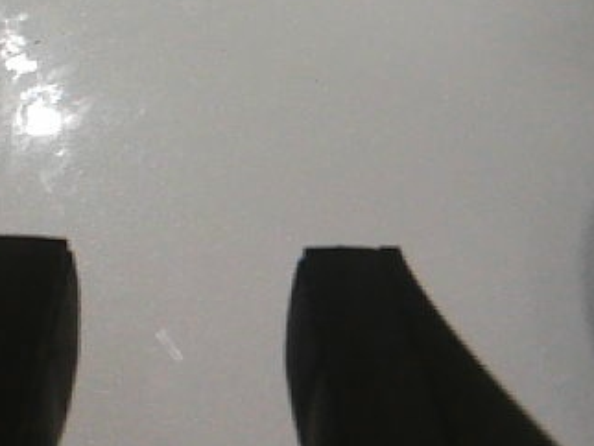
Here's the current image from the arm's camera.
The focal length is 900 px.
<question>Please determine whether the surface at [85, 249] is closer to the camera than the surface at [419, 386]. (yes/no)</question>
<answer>No.</answer>
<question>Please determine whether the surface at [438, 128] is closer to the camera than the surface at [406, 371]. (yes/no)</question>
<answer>No.</answer>
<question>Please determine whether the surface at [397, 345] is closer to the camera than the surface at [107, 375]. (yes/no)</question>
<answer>Yes.</answer>
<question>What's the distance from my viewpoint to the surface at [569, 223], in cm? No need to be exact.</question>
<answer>40</answer>
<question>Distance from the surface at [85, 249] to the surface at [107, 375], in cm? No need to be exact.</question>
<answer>5</answer>
